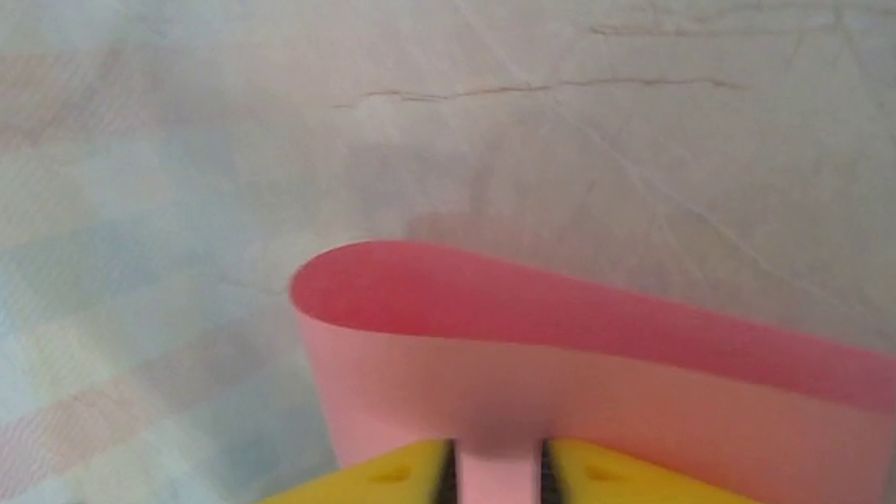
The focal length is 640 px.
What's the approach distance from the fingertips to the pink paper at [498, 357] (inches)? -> About 0.5 in along the axis.
